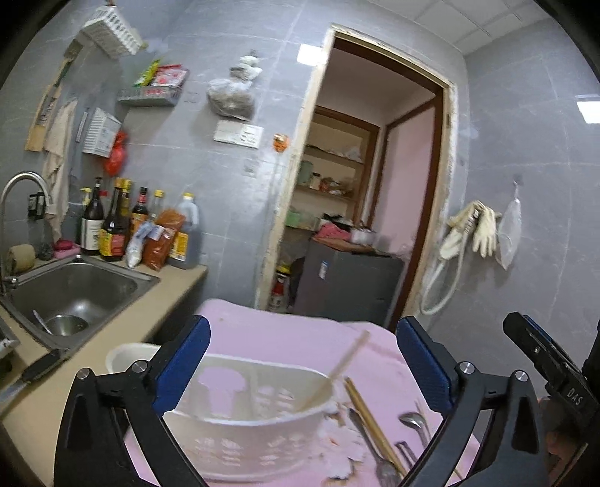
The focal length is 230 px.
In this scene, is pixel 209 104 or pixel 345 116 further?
pixel 345 116

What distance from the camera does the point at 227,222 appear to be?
0.799m

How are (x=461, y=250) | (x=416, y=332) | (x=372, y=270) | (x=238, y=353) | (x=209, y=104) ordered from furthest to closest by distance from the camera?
(x=372, y=270) > (x=461, y=250) > (x=209, y=104) > (x=238, y=353) > (x=416, y=332)

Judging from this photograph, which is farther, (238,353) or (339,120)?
(339,120)

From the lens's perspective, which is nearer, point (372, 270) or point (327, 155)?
point (372, 270)

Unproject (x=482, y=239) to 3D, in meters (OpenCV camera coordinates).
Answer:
(0.701, -0.053, 0.690)

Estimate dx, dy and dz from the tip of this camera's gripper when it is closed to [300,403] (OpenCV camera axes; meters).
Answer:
(-0.001, 0.108, 0.053)

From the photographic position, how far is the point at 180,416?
10.4 centimetres

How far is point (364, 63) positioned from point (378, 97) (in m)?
0.529

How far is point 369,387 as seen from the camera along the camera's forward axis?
0.349 meters

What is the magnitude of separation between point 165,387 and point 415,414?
1.226 ft

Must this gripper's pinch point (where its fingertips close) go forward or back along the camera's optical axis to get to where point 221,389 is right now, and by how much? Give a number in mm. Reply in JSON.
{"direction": "forward", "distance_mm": 145}

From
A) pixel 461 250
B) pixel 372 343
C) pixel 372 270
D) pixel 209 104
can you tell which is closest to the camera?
pixel 372 343

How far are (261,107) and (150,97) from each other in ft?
1.446

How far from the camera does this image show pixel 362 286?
4.409 ft

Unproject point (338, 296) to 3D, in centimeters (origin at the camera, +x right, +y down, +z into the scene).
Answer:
(21.5, 25.3, 132.1)

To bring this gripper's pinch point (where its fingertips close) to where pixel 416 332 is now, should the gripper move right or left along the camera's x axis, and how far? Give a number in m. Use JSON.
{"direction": "right", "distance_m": 0.052}

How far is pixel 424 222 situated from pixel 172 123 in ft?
3.985

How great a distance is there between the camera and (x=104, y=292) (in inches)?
19.51

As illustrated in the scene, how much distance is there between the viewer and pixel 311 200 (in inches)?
85.59

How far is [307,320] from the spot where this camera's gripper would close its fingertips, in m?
0.450

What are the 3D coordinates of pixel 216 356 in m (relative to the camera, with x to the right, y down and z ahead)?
(-0.077, 0.094, 0.186)

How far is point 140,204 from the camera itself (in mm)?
681

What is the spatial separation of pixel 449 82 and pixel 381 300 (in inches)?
55.96

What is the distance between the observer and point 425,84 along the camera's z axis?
899 mm

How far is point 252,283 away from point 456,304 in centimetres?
90.4

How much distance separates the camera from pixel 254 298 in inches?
34.40
